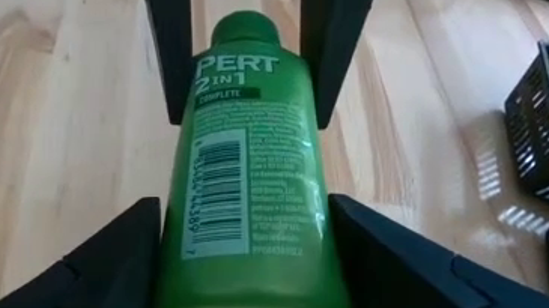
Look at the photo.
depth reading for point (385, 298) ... 0.08 metres
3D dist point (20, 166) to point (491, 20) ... 0.44 metres
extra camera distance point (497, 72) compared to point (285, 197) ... 0.33 metres
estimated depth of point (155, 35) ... 0.12 metres
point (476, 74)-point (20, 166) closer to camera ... Point (20, 166)
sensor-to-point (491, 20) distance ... 0.48 metres
